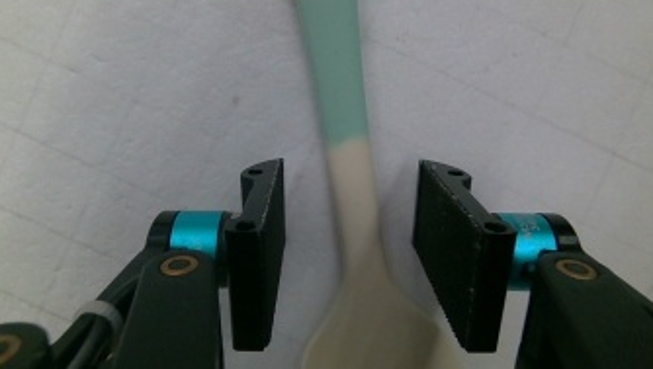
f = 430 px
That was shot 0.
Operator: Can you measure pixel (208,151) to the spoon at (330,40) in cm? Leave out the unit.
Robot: 4.2
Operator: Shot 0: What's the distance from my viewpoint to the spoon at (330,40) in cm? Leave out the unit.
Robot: 10.7
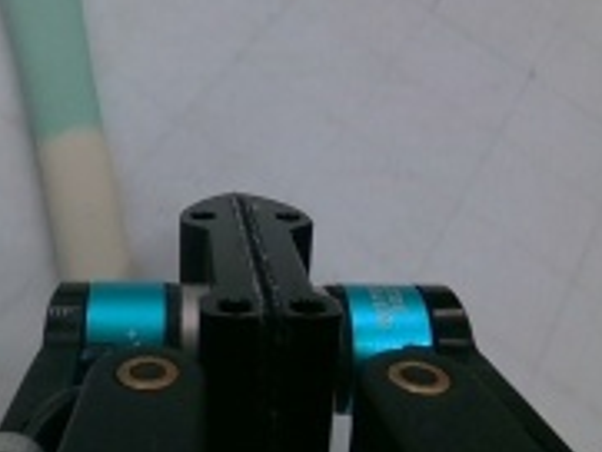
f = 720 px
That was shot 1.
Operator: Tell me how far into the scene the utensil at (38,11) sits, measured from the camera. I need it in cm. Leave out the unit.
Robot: 12.4
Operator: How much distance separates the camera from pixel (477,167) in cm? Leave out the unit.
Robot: 14.3
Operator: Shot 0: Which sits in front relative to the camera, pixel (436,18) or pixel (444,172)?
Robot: pixel (444,172)
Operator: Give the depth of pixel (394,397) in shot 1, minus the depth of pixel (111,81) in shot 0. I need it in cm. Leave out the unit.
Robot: -4.0
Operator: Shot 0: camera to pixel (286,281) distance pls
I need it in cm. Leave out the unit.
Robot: 11.0
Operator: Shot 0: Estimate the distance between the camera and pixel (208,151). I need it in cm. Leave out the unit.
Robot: 10.8
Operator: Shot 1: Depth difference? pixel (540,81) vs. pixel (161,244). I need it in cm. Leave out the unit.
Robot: 4.6
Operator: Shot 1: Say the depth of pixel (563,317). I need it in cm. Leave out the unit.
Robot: 13.4
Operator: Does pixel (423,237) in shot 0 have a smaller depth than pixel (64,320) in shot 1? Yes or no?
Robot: no
